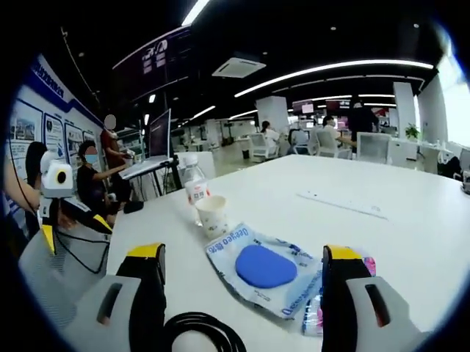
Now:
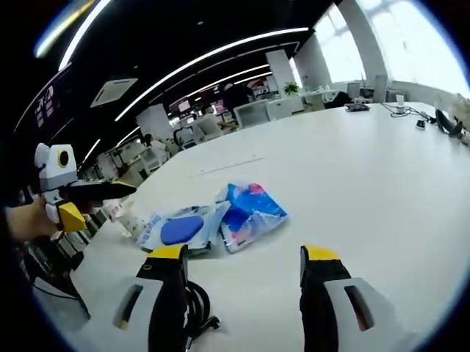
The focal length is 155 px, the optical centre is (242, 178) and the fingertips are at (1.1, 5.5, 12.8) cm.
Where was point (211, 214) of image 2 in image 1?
[310, 273]
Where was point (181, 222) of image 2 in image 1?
[268, 257]
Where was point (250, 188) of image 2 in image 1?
[364, 260]
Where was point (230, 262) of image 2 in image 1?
[295, 344]
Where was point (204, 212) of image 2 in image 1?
[303, 263]
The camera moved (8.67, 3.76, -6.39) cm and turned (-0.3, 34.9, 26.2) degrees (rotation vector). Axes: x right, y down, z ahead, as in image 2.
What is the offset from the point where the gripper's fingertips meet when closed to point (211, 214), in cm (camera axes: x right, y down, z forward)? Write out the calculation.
Match in image 1: (310, 273)
Lens distortion: too large to triangulate
Depth by eye ≈ 28.5 cm
Right of the camera ≈ -5.9 cm
Down from the camera ≈ 6.8 cm
Offset = (right, down, depth) − fingertips = (-5.9, 6.8, 28.5) − (1.1, 5.5, 12.8) = (-7.0, 1.3, 15.7) cm
Between the fingers? no
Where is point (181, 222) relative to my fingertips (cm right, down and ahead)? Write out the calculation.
Match in image 1: (268, 257)
Lens distortion: small
Corrected for the turn = (268, 257) rotated by (0.3, -34.9, -26.2) degrees = (207, 259)
Shift in y = 259 − 222 = 37 px
Pixels from centre = 259 − 178 = 81 px
Depth = (focal length × move down − pixels from centre × move ahead) ÷ shift = (155 × 3.76 − 81 × (-6.39)) ÷ 37 = (582.8 − (-517.59)) ÷ 37 = 1100.39 ÷ 37 = 29.7 cm
Right of the camera ≈ -12.8 cm
Down from the camera ≈ 9.2 cm
Offset = (right, down, depth) − fingertips = (-12.8, 9.2, 29.7) − (1.1, 5.5, 12.8) = (-13.9, 3.7, 16.9) cm
Between the fingers? no
